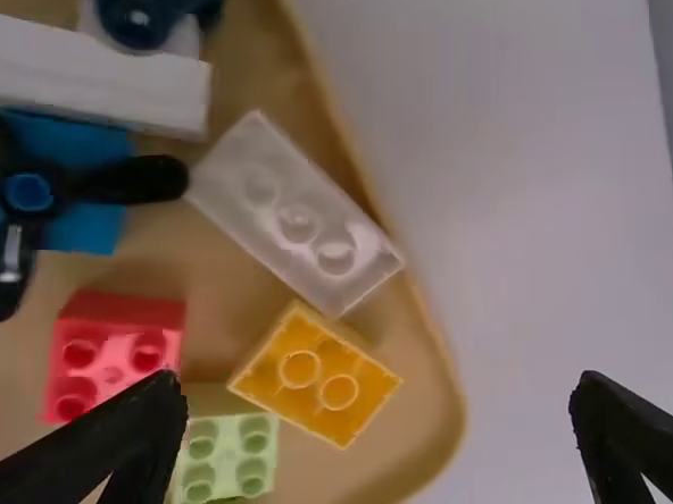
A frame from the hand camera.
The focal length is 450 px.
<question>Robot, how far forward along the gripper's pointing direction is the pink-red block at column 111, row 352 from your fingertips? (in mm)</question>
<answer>25 mm</answer>
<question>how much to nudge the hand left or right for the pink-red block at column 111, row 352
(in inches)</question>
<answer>2.8 in to the left</answer>
